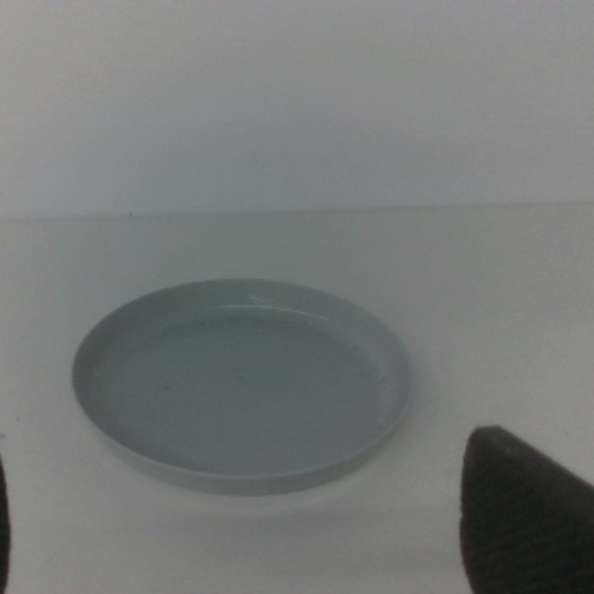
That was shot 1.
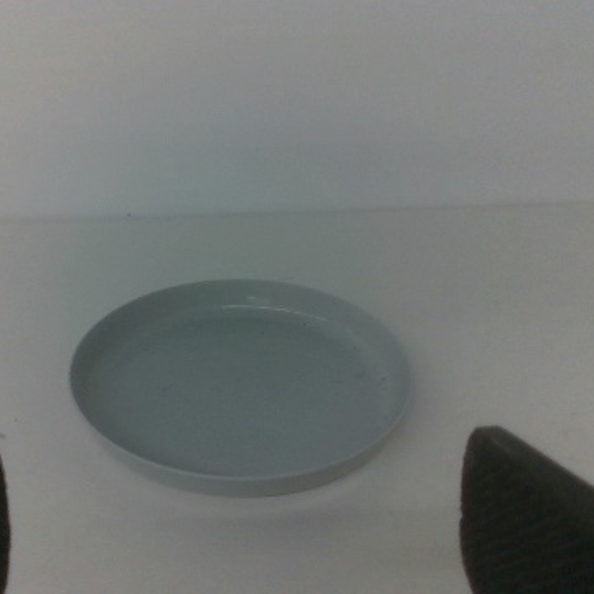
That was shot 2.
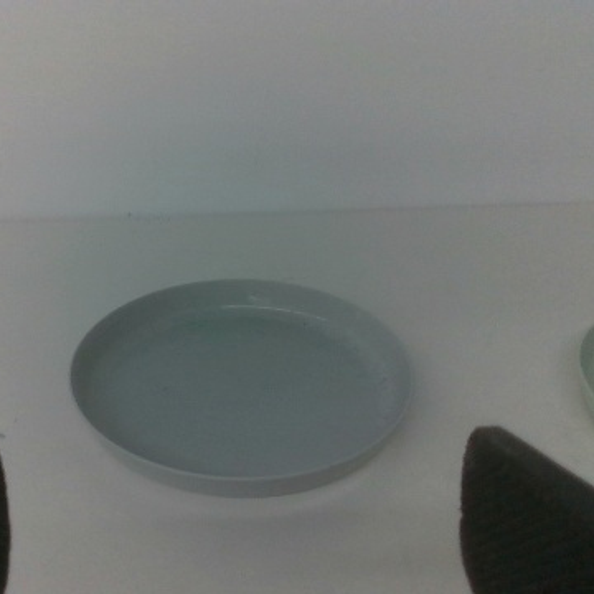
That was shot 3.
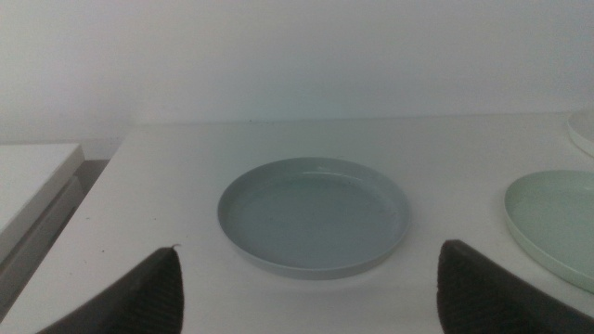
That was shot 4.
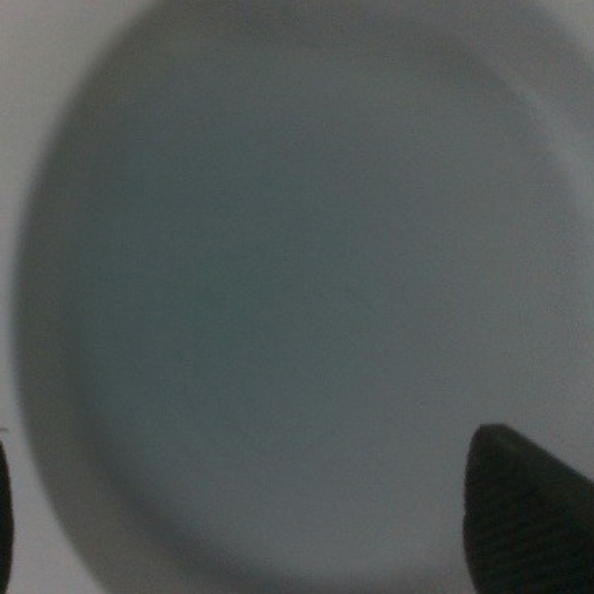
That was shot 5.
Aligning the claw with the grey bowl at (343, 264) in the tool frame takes 1.3 inches right and 0.2 inches up.
